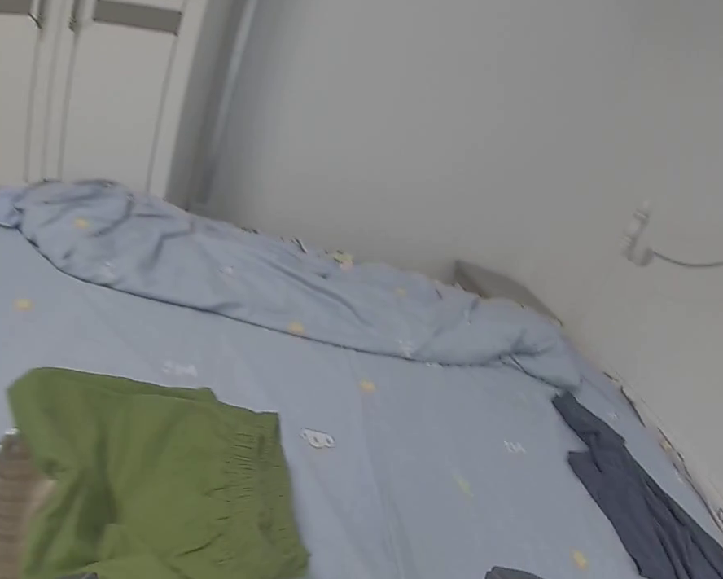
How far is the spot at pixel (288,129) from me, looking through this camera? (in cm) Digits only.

164.5

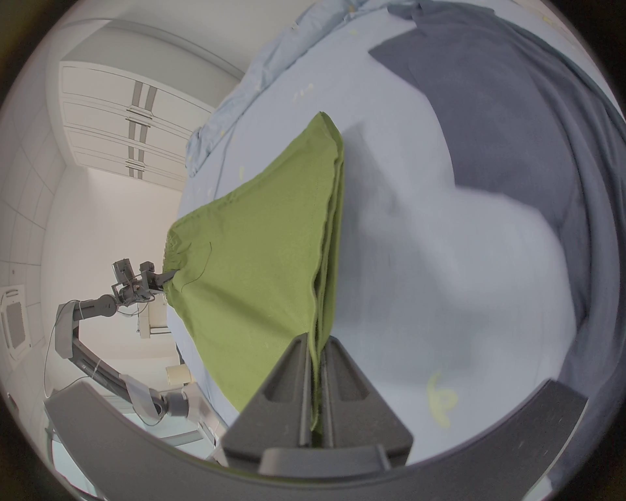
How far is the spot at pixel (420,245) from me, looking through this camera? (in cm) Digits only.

10.9

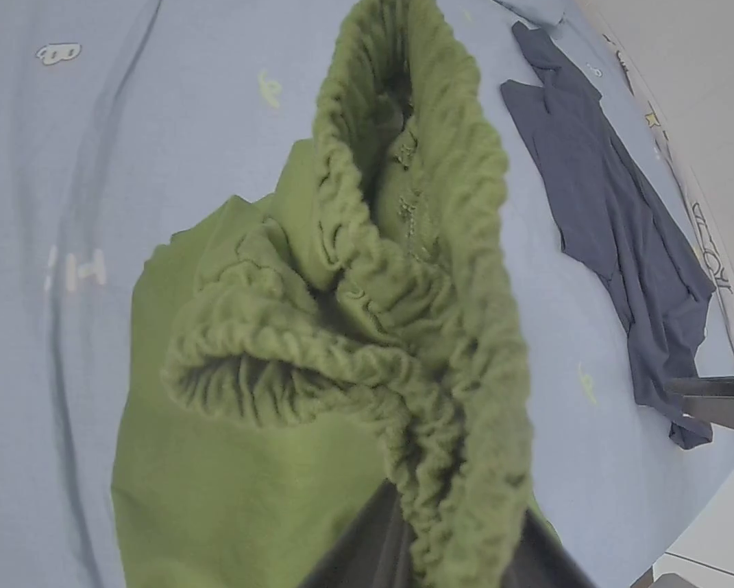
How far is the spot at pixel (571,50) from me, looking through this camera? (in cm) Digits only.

62.0

